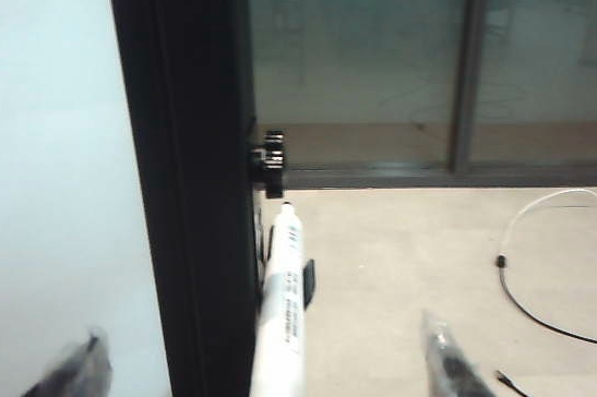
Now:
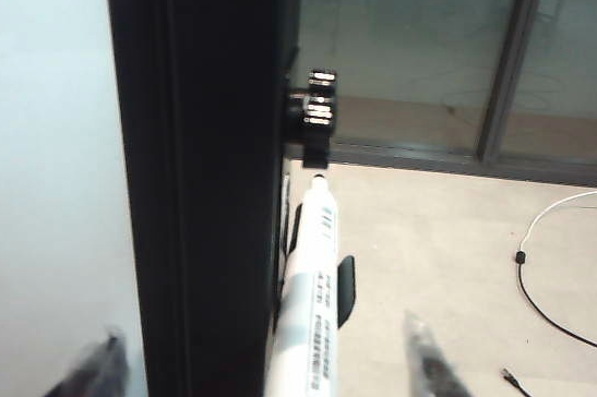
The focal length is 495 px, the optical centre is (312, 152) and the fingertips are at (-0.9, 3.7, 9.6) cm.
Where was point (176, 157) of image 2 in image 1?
[181, 197]
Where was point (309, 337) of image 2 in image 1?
[282, 313]
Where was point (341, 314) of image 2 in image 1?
[307, 299]
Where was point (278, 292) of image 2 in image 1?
[259, 289]
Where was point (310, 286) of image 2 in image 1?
[282, 281]
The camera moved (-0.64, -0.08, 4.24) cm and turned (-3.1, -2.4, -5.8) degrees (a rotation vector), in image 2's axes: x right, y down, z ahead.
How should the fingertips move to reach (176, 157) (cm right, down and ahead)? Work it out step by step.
In image 1: (181, 197)
Lens distortion: small, but the point shifts too little to triangulate reliably
Estimated depth ≈ 10.2 cm
Right of the camera = (x - centre x) · depth / focal length = (176 - 312) · 10.2 / 495 = -2.8 cm
Down from the camera = (y - centre y) · depth / focal length = (157 - 152) · 10.2 / 495 = 0.1 cm
Offset = (right, down, depth) - fingertips = (-2.8, 0.1, 10.2) - (-0.9, 3.7, 9.6) = (-1.9, -3.6, 0.6) cm
Between the fingers? no
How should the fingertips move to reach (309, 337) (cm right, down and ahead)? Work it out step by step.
In image 1: (282, 313)
Lens distortion: small
Without the rotation = (282, 313) rotated by (3.1, 2.4, 5.8) degrees = (289, 281)
Parallax in y = 281 - 337 = -56 px
Pixels from centre = 281 - 152 = 129 px
Depth = (focal length · move down - pixels from centre · move ahead) / parallax = (495 · (-0.08) - 129 · 4.24) / (-56) = (-39.6 - 546.96) / (-56) = -586.56 / (-56) = 10.5 cm
Right of the camera = (x - centre x) · depth / focal length = (309 - 312) · 10.5 / 495 = -0.1 cm
Down from the camera = (y - centre y) · depth / focal length = (337 - 152) · 10.5 / 495 = 3.9 cm
Offset = (right, down, depth) - fingertips = (-0.1, 3.9, 10.5) - (-0.9, 3.7, 9.6) = (0.8, 0.2, 0.9) cm
Between the fingers? maybe
